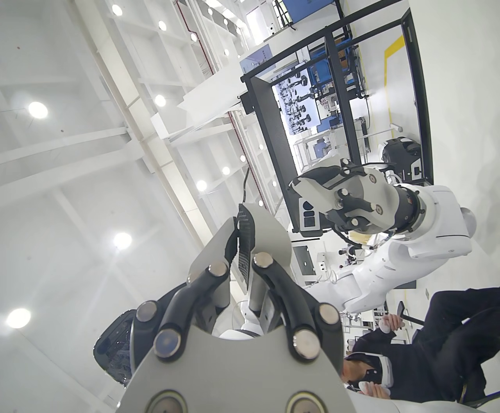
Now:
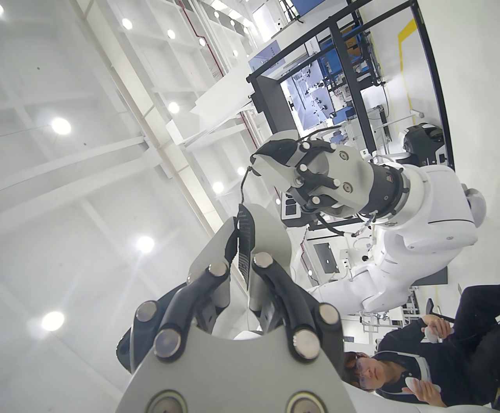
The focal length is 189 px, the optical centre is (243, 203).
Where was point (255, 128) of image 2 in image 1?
[242, 128]
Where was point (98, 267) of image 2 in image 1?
[69, 263]
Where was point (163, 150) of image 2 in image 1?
[147, 144]
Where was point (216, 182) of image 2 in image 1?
[200, 180]
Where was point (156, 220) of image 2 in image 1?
[135, 216]
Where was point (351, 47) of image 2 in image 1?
[340, 59]
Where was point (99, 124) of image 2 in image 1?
[78, 111]
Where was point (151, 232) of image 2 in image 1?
[129, 229]
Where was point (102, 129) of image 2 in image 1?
[81, 116]
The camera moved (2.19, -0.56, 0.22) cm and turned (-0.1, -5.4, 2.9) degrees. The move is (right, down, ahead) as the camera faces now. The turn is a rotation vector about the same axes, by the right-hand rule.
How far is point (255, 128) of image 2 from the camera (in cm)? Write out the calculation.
In image 1: (242, 128)
Lens distortion: small
Corrected for the turn = (242, 128) rotated by (0.1, 5.4, -2.9) degrees = (256, 127)
Shift in x = 256 − 255 = 1 px, too small to triangulate
Estimated depth ≈ 429.7 cm
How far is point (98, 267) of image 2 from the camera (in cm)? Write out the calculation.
In image 1: (69, 263)
Lens distortion: too large to triangulate
Estimated depth ≈ 237.1 cm
